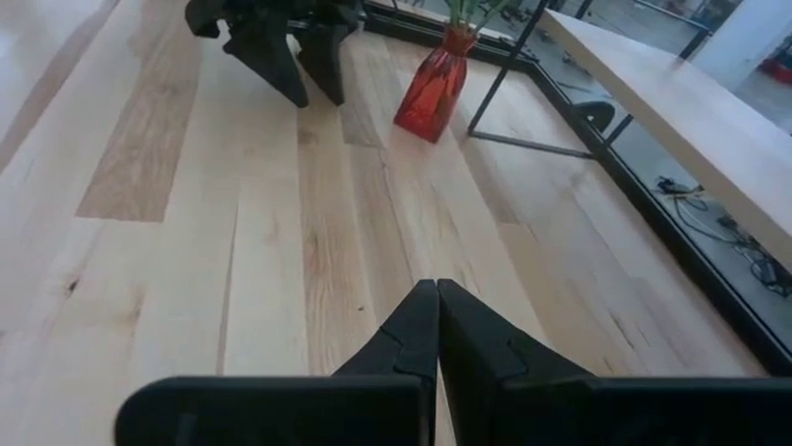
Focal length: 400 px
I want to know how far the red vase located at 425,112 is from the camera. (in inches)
That's 16.3in.
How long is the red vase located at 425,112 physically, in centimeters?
Estimated 10.8cm.
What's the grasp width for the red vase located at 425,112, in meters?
Looks like 0.046m.
